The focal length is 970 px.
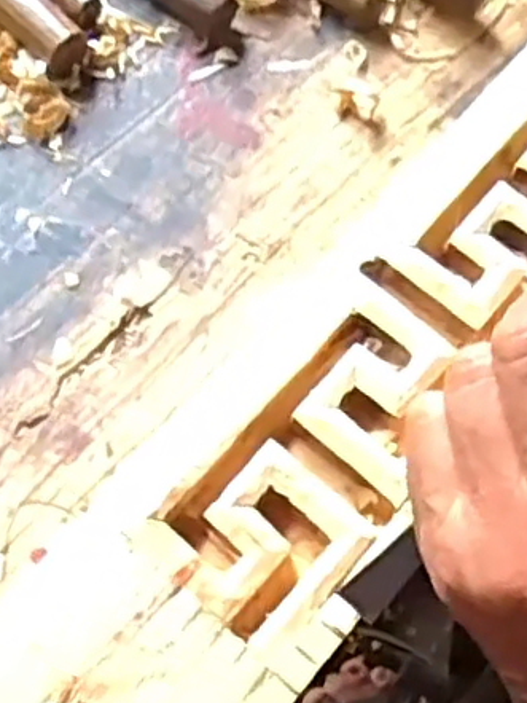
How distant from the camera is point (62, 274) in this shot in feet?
1.14

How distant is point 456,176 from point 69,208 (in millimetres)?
141

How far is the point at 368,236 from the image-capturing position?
33.2cm

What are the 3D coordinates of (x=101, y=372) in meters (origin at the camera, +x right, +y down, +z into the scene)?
(-0.056, 0.007, 0.335)

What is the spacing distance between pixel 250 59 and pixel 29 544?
20.5 centimetres

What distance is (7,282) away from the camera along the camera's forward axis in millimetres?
345

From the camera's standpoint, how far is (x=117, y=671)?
27.2 cm

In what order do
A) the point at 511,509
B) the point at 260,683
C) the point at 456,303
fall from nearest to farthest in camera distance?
the point at 511,509 → the point at 260,683 → the point at 456,303

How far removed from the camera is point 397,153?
372mm

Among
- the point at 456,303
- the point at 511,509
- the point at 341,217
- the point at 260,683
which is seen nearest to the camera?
the point at 511,509

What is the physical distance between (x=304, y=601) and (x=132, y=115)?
0.647 ft

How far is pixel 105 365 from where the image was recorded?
0.34 metres

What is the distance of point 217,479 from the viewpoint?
305 millimetres

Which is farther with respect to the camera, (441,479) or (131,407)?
(131,407)

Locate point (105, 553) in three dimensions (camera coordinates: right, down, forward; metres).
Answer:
(-0.046, 0.059, 0.283)

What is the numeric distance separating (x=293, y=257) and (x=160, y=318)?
2.11 inches

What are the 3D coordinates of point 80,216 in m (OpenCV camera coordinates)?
(-0.068, -0.050, 0.357)

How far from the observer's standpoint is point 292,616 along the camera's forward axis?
28.2 centimetres

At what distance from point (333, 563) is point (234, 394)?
63 millimetres

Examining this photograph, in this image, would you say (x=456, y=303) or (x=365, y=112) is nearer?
(x=456, y=303)

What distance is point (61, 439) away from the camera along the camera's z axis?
325mm

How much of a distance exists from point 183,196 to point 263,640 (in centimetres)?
16.5

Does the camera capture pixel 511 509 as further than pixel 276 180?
No
